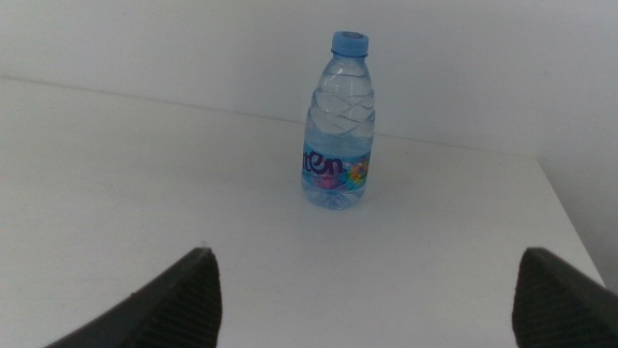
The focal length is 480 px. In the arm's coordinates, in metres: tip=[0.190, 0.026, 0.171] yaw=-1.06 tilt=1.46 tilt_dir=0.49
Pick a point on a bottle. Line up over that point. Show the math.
Bottle: pixel (341, 123)
Spot straight below the gripper: below the picture
Gap right in the picture ~ 0.004 m
Gap up in the picture ~ 0.302 m
Picture right, in the arm's axes = (cos(yaw), sin(yaw)) = (cos(-1.06), sin(-1.06)) = (0.489, -0.872)
Picture up, in the arm's axes = (-sin(yaw), cos(yaw)) = (0.872, 0.489)
Move = gap right * picture right + gap up * picture up = 0.004 * (0.489, -0.872) + 0.302 * (0.872, 0.489) = (0.265, 0.144) m
New position = tip + move = (0.190, 0.026) + (0.265, 0.144) = (0.455, 0.170) m
Distance to move = sqrt(0.265**2 + 0.144**2) = 0.302 m
Lined up to begin with (within 0.02 m)? 0.302 >= 0.02, so no
